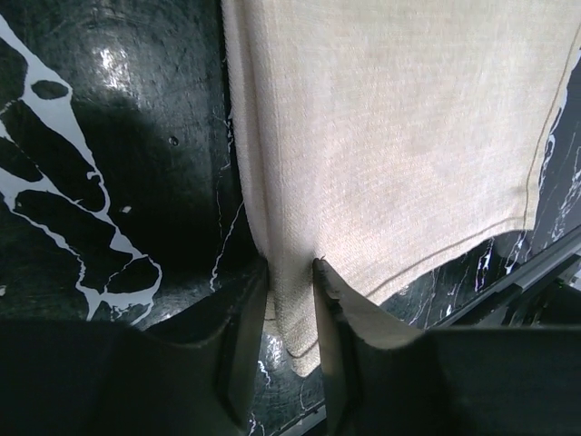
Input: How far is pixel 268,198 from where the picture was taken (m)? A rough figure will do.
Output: I'd estimate 0.13 m.
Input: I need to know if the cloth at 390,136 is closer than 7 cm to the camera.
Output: no
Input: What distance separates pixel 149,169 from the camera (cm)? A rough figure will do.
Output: Maybe 11 cm.
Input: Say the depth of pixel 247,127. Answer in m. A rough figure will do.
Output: Around 0.12 m.
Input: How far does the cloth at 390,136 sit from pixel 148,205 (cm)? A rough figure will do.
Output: Around 11 cm.
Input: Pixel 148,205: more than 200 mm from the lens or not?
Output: no
